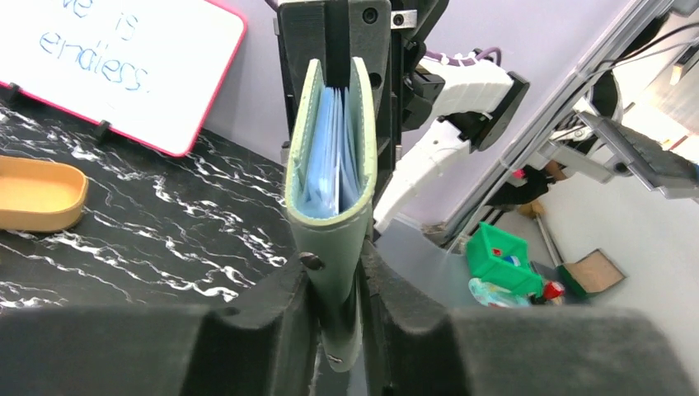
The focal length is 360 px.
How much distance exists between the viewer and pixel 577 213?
2825 mm

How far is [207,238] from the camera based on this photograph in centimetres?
58.1

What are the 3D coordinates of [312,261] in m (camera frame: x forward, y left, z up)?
(0.098, 0.008, -0.016)

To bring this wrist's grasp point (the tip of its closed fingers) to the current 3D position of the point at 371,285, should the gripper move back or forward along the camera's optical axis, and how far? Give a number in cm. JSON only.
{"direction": "back", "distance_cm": 5.4}

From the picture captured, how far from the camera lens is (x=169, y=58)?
652 millimetres

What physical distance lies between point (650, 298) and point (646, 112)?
1.535m

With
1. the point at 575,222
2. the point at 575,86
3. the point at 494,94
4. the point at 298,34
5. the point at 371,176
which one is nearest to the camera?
the point at 371,176

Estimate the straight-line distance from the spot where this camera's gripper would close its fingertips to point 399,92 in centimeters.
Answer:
12.7

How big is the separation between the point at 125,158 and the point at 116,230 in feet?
0.562

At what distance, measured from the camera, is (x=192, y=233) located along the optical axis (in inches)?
22.74

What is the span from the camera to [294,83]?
0.191m

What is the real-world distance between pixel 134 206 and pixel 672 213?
2.828m

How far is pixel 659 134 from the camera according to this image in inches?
101.25

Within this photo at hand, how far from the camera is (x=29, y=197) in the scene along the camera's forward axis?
0.494 m

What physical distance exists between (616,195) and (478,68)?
110.03 inches

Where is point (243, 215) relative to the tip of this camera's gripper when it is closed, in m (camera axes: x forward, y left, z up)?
(0.506, 0.180, -0.008)

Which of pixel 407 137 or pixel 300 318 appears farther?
pixel 407 137

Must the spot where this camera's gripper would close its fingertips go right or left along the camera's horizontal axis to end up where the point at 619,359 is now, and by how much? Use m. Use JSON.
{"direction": "right", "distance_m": 0.026}

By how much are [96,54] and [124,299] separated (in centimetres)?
45.7

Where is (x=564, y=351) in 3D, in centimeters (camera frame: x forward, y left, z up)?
(3.1, -2.0, -1.3)

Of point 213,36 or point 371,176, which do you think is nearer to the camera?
point 371,176

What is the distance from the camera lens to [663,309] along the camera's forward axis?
76.81 inches

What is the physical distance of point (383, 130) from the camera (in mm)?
218

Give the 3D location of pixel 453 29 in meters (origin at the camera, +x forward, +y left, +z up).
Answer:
(0.668, -0.209, 0.325)

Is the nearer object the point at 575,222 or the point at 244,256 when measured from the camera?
the point at 244,256

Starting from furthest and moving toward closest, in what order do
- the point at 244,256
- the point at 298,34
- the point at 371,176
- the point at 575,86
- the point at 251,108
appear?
the point at 251,108
the point at 575,86
the point at 244,256
the point at 298,34
the point at 371,176

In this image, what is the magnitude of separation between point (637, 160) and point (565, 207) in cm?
277.6
